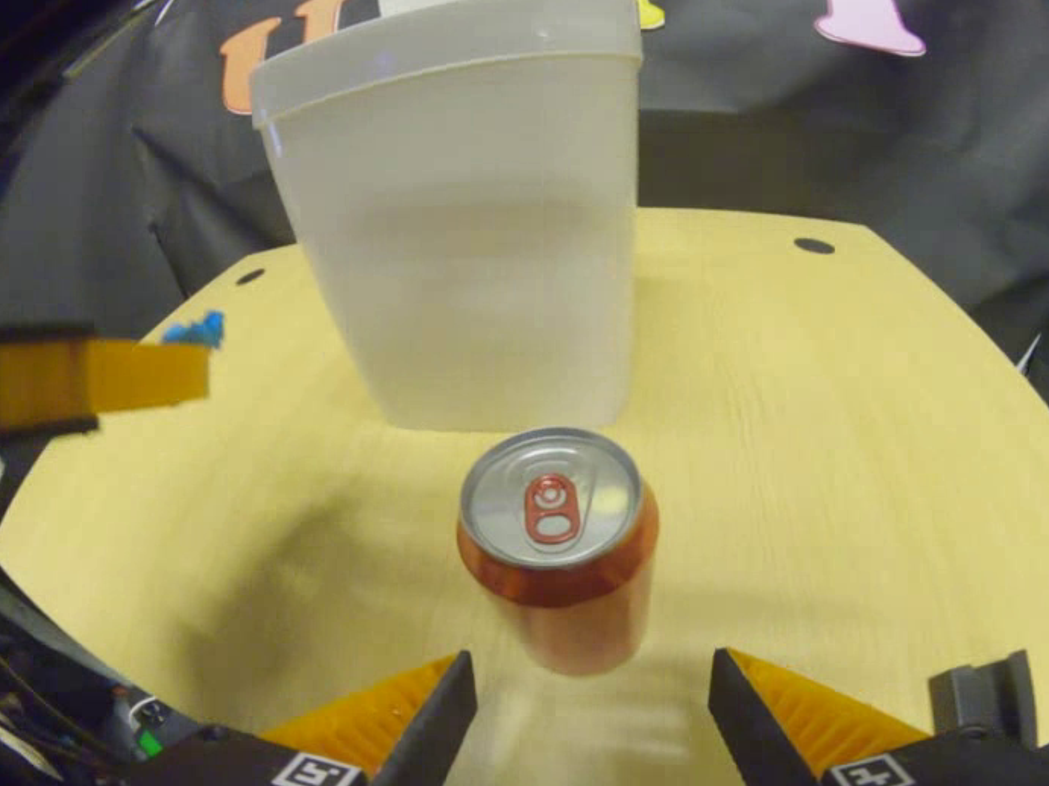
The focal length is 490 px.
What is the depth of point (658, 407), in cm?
33.2
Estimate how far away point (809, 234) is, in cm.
56.4
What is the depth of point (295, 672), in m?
0.203
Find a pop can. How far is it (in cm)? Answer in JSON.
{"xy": [554, 503], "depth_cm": 14.9}
